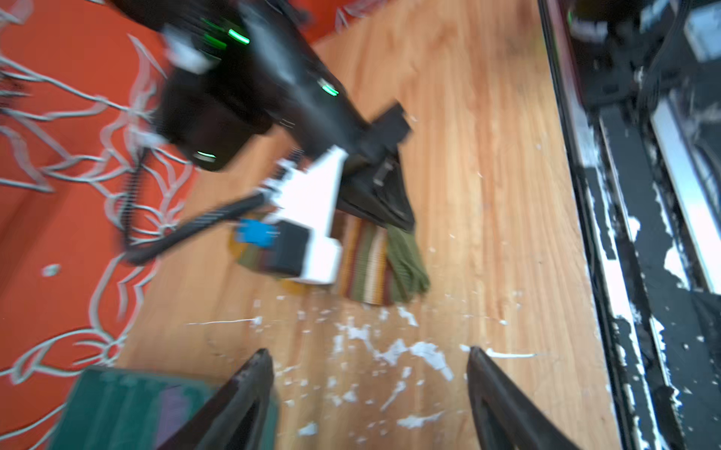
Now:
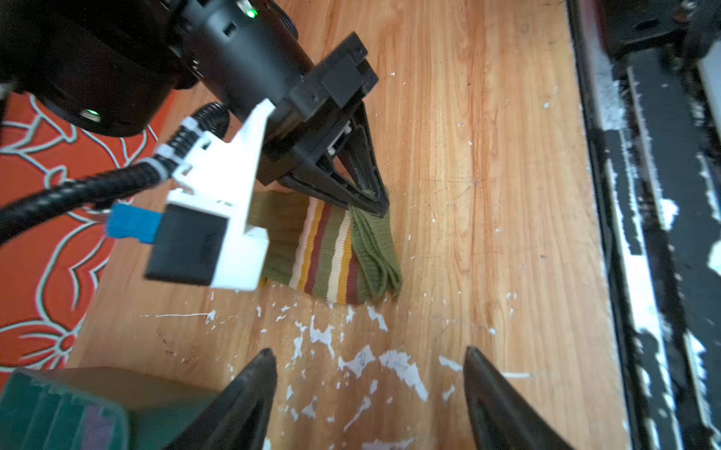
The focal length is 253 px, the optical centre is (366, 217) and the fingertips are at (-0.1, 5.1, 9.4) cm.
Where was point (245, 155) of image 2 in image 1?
[323, 185]
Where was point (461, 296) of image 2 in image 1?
[477, 295]
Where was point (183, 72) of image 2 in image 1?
[268, 125]
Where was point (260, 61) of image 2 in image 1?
[333, 120]
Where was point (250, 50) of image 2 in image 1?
[326, 113]
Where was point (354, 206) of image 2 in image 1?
[390, 224]
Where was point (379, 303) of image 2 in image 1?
[408, 304]
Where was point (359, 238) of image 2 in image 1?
[394, 250]
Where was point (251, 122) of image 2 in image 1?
[328, 163]
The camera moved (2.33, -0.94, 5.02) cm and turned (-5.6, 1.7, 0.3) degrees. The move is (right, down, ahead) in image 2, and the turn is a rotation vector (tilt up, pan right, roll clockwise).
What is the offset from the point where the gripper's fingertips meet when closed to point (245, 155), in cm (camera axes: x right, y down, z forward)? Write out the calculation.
Same point in image 1: (323, 185)
Lens distortion: small
Corrected for the turn = (323, 185) rotated by (5.6, -1.7, -0.3) degrees = (314, 159)
Shift in x = 314 - 245 = 69 px
Pixels from centre = 314 - 366 = -52 px
Depth = (focal length * move right - pixels from centre * move ahead) / shift = (253 * 2.33 - (-52) * 5.02) / 69 = (589.49 - (-261.04)) / 69 = 850.53 / 69 = 12.3 cm
Right of the camera: about -5.9 cm
Down from the camera: about -2.8 cm
From the fingertips = (right, down, depth) - fingertips = (-5.9, -2.8, 12.3) - (-0.1, 5.1, 9.4) = (-5.8, -7.9, 2.9) cm
Would the fingertips close on that exact spot? no
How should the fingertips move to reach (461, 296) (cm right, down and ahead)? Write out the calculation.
Same point in image 1: (477, 295)
Lens distortion: small
Corrected for the turn = (477, 295) rotated by (5.6, -1.7, -0.3) degrees = (466, 267)
Shift in y = 267 - 296 = -29 px
Pixels from centre = 267 - 217 = 50 px
Depth = (focal length * move down - pixels from centre * move ahead) / shift = (253 * (-0.94) - 50 * 5.02) / (-29) = (-237.82 - 251) / (-29) = -488.82 / (-29) = 16.9 cm
Right of the camera: about 6.3 cm
Down from the camera: about 4.9 cm
From the fingertips = (right, down, depth) - fingertips = (6.3, 4.9, 16.9) - (-0.1, 5.1, 9.4) = (6.4, -0.2, 7.5) cm
Would the fingertips close on that exact spot? no
